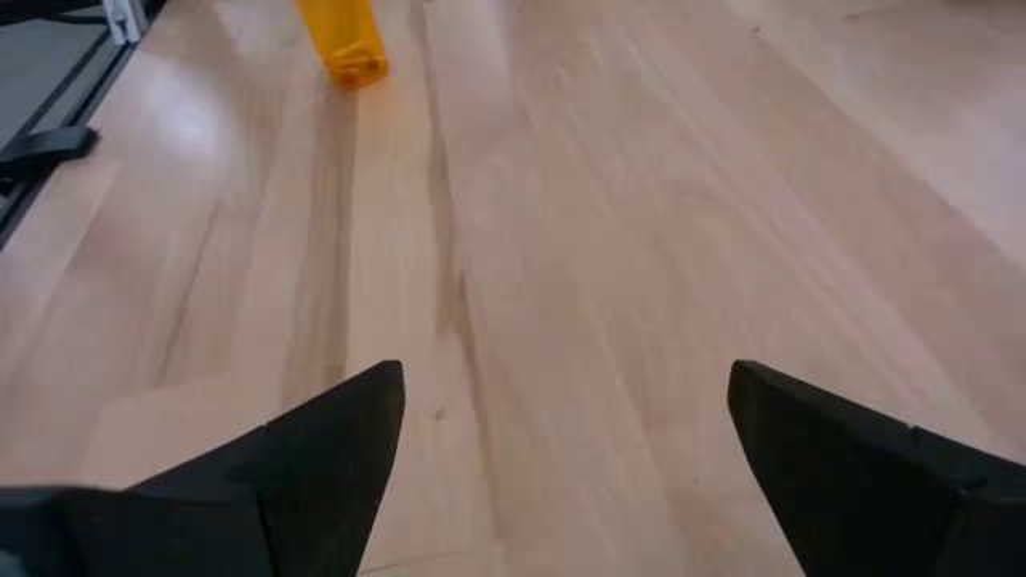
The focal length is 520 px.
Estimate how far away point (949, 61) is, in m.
0.252
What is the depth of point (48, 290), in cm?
23.6
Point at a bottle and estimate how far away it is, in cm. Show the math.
Location: (337, 29)
Opposite edges: (316, 47), (375, 29)
Apparent span = √((375 - 316)² + (47 - 29)²) = 62 px
Actual span ≈ 3.6 cm
Depth = focal length × actual span / apparent span = 520 × 3.6 / 62 = 30.2 cm
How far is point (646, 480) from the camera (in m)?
0.148
